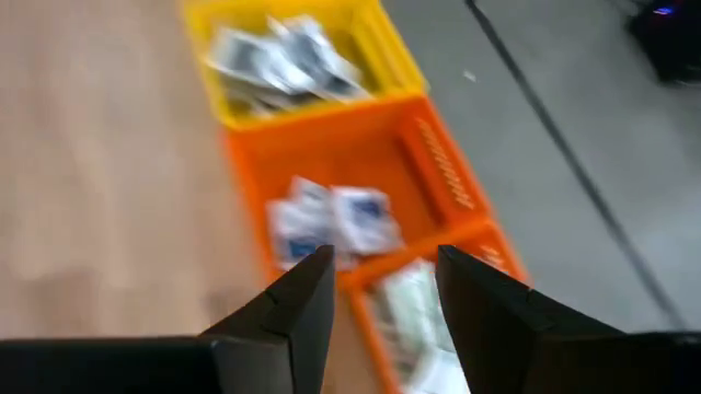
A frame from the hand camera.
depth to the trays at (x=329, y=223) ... 24.9 cm
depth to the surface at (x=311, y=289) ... 7.5 cm
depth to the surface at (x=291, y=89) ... 25.6 cm
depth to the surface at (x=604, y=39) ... 204.7 cm
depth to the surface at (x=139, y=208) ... 24.0 cm
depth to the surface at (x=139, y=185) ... 24.6 cm
